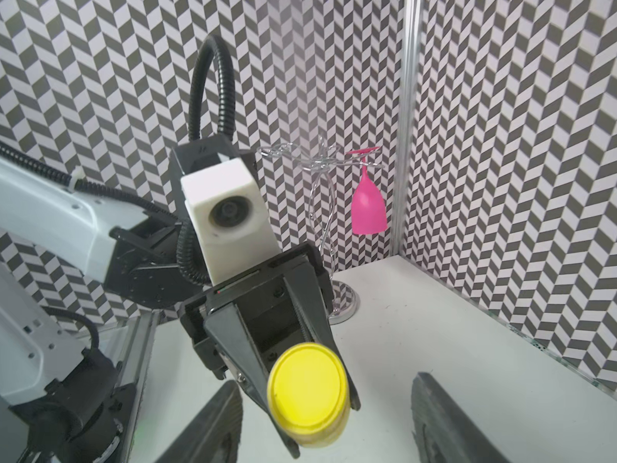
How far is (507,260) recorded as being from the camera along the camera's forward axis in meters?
0.527

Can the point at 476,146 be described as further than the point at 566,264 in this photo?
Yes

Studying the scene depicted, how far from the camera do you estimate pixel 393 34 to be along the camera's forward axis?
0.664m

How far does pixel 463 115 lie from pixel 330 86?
310mm

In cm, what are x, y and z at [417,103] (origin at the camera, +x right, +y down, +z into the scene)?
(28.6, -31.0, 68.6)

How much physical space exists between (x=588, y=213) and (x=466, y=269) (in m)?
0.256

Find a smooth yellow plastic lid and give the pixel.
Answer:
[306,394]

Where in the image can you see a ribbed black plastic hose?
(198,100)

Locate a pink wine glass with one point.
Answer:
(366, 208)

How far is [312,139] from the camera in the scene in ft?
2.228

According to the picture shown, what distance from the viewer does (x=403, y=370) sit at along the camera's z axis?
0.473 m

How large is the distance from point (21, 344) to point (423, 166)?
803mm

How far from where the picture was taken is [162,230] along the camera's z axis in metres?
0.244

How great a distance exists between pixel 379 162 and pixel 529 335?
516mm

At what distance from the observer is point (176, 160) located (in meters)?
0.131

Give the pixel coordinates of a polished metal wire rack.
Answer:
(346, 306)

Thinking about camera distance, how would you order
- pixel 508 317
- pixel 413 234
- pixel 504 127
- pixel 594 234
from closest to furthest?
pixel 594 234
pixel 504 127
pixel 508 317
pixel 413 234

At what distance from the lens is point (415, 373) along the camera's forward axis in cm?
46.6

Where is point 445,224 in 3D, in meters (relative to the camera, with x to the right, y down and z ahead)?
(0.352, -0.015, 0.665)

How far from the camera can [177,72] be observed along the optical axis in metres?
0.531

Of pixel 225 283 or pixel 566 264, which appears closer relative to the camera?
pixel 225 283
